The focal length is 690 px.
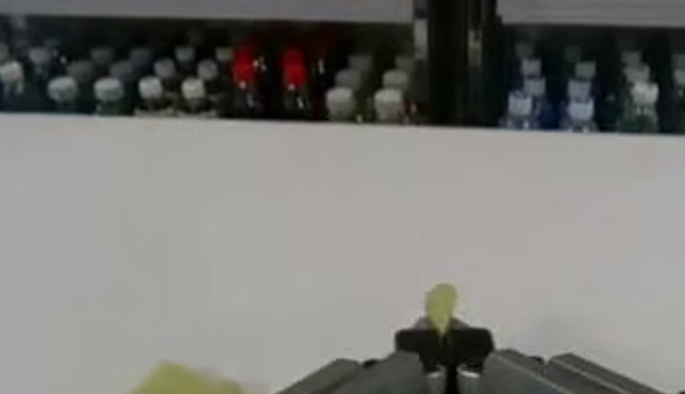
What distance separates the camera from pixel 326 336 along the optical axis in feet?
0.888

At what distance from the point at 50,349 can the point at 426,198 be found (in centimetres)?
17.5

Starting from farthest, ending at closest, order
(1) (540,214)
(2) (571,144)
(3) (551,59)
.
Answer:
(3) (551,59)
(2) (571,144)
(1) (540,214)

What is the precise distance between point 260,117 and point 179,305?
0.738 m

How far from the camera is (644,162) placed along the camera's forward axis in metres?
0.349

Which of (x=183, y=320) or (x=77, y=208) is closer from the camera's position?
(x=183, y=320)

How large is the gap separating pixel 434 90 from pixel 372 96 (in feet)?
0.691

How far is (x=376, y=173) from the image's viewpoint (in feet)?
1.199

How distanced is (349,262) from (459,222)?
0.186 ft

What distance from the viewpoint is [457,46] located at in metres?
0.796

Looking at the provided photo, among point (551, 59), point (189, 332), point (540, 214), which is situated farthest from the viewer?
point (551, 59)

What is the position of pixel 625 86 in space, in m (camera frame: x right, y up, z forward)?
(0.391, 0.153, 0.909)

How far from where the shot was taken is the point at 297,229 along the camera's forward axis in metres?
0.331

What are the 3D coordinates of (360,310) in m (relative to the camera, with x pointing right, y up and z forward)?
(0.008, -0.046, 0.281)

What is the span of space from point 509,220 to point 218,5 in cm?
69.8

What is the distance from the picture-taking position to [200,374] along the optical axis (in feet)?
0.859

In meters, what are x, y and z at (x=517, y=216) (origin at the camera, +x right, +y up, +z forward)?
(0.084, -0.009, 0.322)

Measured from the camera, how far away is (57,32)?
1.222m

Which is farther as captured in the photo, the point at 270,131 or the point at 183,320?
the point at 270,131

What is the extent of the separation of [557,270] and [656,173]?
0.100 m

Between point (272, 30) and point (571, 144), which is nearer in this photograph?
point (571, 144)

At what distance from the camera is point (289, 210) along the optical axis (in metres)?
0.344

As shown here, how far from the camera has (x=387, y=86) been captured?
39.68 inches
